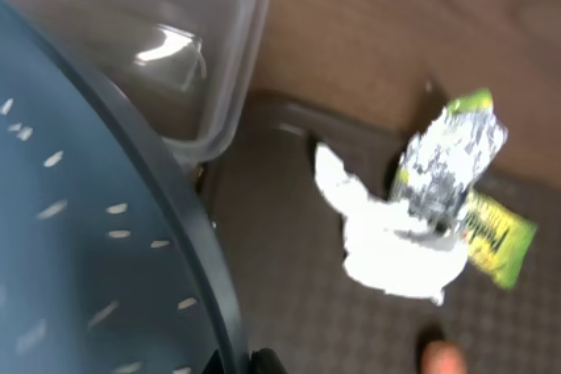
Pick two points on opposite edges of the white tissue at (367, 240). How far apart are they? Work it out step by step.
Physical size ~ 6.0 cm
Edges: (346, 271), (394, 203)
Size in pixels = sqrt((394 - 346)**2 + (271 - 203)**2) = 83 px
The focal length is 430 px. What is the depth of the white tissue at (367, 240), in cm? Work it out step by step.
Depth = focal length * physical size / size in pixels = 430 * 6.0 / 83 = 31.1 cm
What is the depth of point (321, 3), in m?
0.347
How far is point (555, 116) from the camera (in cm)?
38.3
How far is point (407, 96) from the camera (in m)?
0.351
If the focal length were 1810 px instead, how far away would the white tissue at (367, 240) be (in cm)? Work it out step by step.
Depth = focal length * physical size / size in pixels = 1810 * 6.0 / 83 = 130.8 cm
